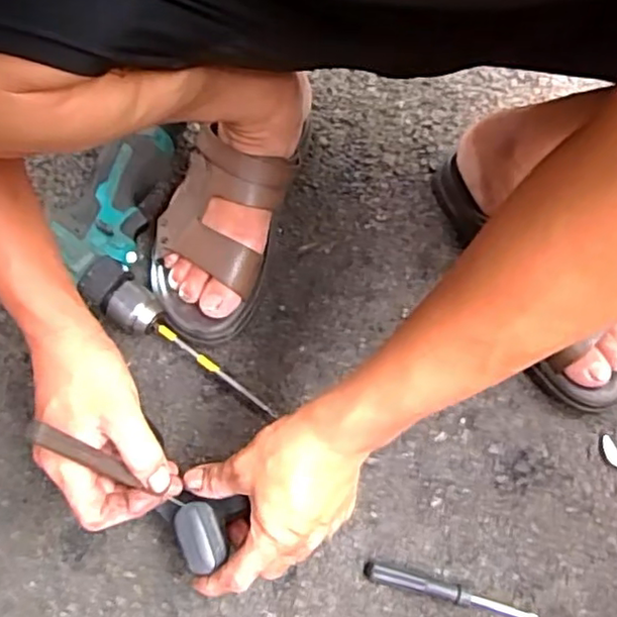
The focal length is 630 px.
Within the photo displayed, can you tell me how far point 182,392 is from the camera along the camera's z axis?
537mm

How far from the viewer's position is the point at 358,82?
2.160 ft

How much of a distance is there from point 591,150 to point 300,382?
0.327 meters

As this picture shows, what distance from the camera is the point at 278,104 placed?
50.5 cm

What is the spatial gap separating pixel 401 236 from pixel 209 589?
1.153 feet

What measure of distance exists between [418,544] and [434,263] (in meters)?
0.248

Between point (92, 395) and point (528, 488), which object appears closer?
point (92, 395)

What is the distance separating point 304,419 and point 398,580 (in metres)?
0.186

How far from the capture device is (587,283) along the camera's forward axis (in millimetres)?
272

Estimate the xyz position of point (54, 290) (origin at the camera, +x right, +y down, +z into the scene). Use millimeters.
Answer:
(-157, -11, 378)

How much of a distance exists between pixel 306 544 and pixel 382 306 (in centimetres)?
23.8

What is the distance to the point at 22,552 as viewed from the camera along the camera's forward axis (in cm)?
47.5

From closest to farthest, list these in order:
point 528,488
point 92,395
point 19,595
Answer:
point 92,395 → point 19,595 → point 528,488

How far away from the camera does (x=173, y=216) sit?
0.541 meters

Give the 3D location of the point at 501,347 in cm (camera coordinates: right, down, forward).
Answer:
(9.0, 1.9, 30.9)

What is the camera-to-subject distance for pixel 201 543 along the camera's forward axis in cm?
42.3

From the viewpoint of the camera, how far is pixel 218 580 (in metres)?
0.410

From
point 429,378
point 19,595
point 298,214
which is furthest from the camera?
point 298,214

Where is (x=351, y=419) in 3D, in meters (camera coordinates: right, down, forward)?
(0.024, 0.063, 0.358)

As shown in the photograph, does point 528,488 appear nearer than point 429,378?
No

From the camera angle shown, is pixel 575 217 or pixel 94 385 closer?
pixel 575 217

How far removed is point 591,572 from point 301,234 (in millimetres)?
369

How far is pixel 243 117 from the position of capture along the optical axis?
0.488 m
